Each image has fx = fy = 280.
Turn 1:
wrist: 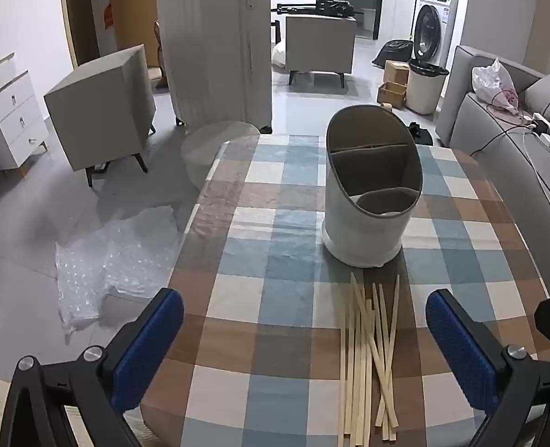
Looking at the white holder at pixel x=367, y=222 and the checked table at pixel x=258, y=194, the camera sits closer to the white holder.
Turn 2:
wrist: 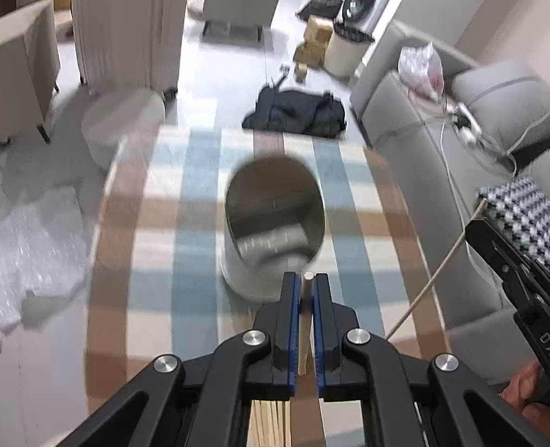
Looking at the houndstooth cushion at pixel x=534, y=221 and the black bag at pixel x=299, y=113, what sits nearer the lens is the houndstooth cushion.
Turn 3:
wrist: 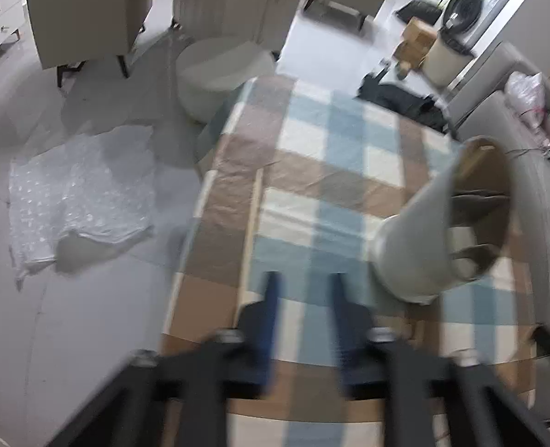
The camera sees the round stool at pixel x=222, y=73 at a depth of 63.5 cm.
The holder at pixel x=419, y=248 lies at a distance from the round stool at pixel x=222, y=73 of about 62.5 cm.
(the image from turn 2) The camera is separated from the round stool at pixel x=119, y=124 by 69.5 cm.
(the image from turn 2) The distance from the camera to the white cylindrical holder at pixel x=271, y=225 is 33.0 cm.
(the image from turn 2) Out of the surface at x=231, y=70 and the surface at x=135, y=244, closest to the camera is the surface at x=135, y=244.
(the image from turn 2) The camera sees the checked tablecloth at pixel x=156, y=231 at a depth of 40.4 cm.
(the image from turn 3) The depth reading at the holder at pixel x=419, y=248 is 23.4 cm.
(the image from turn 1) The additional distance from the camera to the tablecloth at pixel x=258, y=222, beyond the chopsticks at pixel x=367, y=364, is 15.4 cm.
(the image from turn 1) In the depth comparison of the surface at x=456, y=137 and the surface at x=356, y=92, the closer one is the surface at x=456, y=137.
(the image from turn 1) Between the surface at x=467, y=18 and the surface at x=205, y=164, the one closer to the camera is the surface at x=205, y=164.
